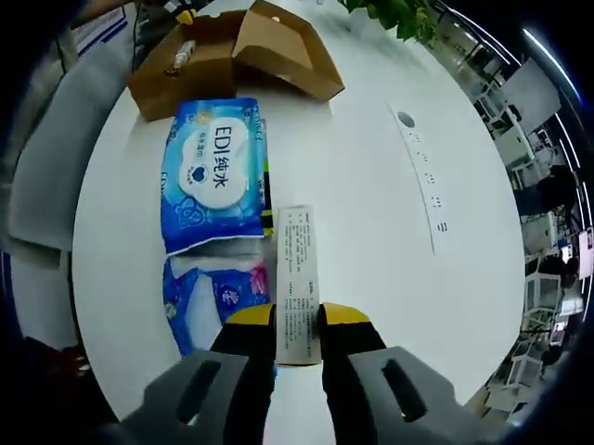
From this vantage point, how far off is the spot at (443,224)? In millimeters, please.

Around 252 millimeters.

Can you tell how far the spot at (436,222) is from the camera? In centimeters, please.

Around 25 centimeters.

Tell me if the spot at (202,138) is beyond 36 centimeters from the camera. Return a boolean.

False

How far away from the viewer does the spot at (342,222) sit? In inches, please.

Around 9 inches.

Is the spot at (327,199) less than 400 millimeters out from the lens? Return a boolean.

True

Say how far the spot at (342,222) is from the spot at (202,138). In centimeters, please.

Around 19 centimeters.

